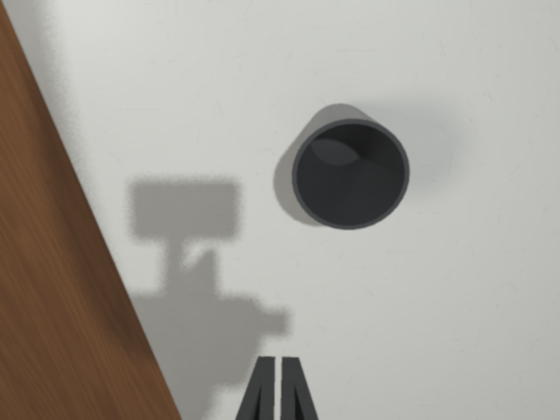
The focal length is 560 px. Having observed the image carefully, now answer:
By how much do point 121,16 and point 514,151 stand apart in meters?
0.305

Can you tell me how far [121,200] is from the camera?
1.452 feet

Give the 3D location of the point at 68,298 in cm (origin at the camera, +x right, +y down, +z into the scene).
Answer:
(-47.5, 20.0, 124.7)

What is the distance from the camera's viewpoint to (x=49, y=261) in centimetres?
121.1

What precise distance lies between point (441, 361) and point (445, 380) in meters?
0.021

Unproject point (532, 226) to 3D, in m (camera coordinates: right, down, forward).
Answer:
(0.201, 0.013, 0.443)

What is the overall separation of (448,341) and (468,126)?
19.3 cm

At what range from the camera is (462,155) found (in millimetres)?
422

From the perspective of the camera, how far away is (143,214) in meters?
0.447

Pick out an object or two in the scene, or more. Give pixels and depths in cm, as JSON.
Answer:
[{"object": "cup", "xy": [349, 169], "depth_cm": 41.3}]

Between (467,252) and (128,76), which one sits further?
(467,252)

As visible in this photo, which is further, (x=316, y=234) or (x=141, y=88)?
(x=316, y=234)

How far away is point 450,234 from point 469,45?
147 millimetres

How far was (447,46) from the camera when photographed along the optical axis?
15.41 inches

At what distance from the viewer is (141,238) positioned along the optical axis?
0.455 m

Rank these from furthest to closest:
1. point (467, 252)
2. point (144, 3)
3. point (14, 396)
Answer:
point (14, 396) > point (467, 252) > point (144, 3)

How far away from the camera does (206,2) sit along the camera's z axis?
384mm

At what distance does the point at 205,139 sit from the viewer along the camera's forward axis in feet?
1.383
